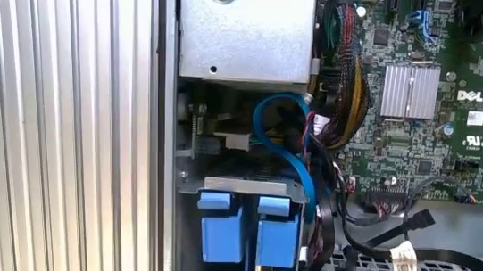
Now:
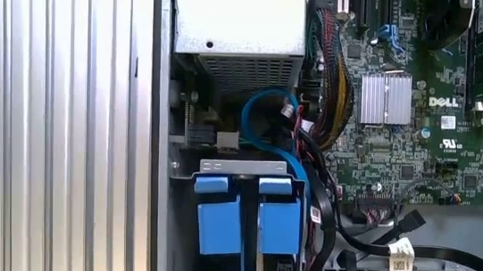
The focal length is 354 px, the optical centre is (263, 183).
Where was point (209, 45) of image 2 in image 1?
[213, 69]
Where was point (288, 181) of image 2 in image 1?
[287, 202]
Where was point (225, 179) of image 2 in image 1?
[227, 197]
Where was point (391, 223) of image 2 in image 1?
[402, 214]
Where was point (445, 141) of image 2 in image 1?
[469, 138]
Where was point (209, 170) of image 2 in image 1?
[212, 187]
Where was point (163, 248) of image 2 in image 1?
[169, 257]
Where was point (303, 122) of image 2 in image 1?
[317, 121]
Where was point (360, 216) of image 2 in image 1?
[371, 207]
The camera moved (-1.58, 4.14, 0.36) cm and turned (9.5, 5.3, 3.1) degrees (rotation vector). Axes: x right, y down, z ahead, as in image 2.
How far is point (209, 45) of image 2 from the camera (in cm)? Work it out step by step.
In image 1: (213, 69)
Lens distortion: small
Corrected for the turn = (213, 69) rotated by (-9.5, -5.3, -3.1) degrees = (177, 133)
Disparity in y = 133 - 45 = 88 px
Pixels from centre = 133 - 183 = -50 px
Depth = (focal length * move down - pixels from centre * move ahead) / disparity = (354 * 4.14 - (-50) * 0.36) / 88 = (1465.56 - (-18)) / 88 = 1483.56 / 88 = 16.9 cm
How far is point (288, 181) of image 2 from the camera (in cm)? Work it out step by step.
In image 1: (287, 202)
Lens distortion: small
Corrected for the turn = (287, 202) rotated by (-9.5, -5.3, -3.1) degrees = (257, 261)
Disparity in y = 261 - 181 = 80 px
Pixels from centre = 261 - 183 = 78 px
Depth = (focal length * move down - pixels from centre * move ahead) / disparity = (354 * 4.14 - 78 * 0.36) / 80 = (1465.56 - 28.08) / 80 = 1437.48 / 80 = 18.0 cm
